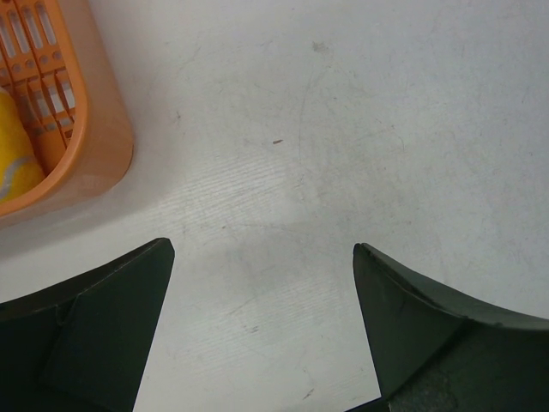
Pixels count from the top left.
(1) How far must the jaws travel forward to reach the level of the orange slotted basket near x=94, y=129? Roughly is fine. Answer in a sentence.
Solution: Counting only the direction the gripper points, the orange slotted basket near x=94, y=129 is ahead of the jaw tips by 13 cm.
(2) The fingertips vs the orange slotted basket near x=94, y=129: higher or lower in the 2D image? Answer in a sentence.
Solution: The fingertips are lower in the 2D image.
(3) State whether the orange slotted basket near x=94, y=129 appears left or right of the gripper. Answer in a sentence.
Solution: Horizontally, the orange slotted basket near x=94, y=129 is offset from the gripper to the left.
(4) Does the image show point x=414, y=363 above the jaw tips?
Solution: No.
